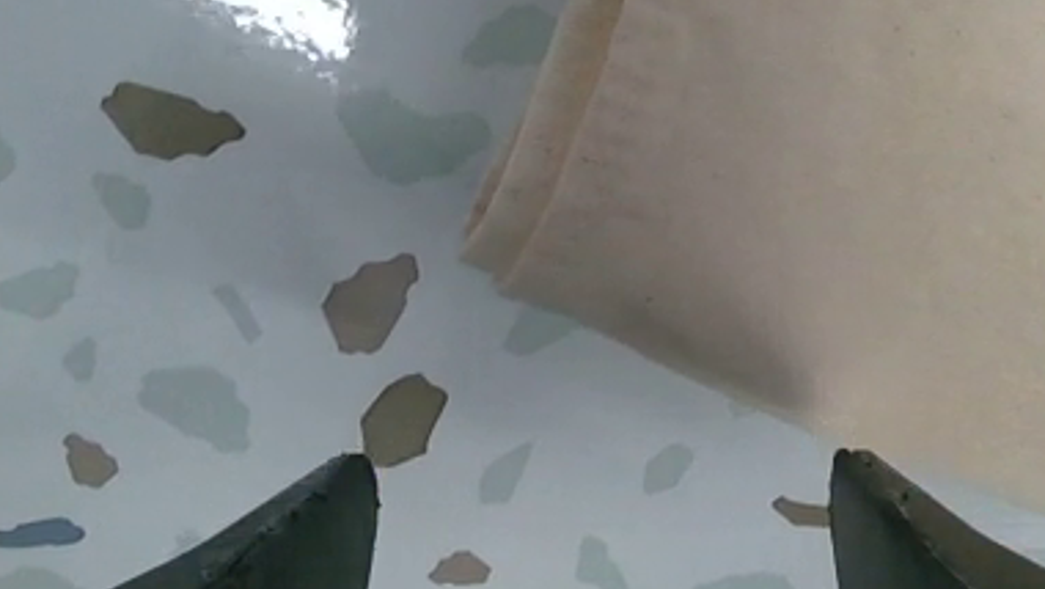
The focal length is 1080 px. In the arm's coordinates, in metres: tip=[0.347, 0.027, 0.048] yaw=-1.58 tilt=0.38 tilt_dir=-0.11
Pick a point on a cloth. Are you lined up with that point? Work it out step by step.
Cloth: pixel (1027, 103)
Going straight down, the gripper lands at: (603, 348)
Offset right in the image ≈ 0.065 m
Offset up in the image ≈ 0.042 m
Image right, in the arm's axes = (cos(yaw), sin(yaw)) = (cos(-1.58), sin(-1.58)) = (-0.009, -1.000)
Image up, in the arm's axes = (-sin(yaw), cos(yaw)) = (1.000, -0.009)
Move = offset right · image right + offset up · image up = 0.065 · (-0.009, -1.000) + 0.042 · (1.000, -0.009) = (0.041, -0.065) m
Target = tip + move = (0.347, 0.027) + (0.041, -0.065) = (0.388, -0.038) m
Distance to move = √(0.041² + (-0.065)²) = 0.077 m
Lined up (within 0.02 m)? 0.077 ≥ 0.02, so no
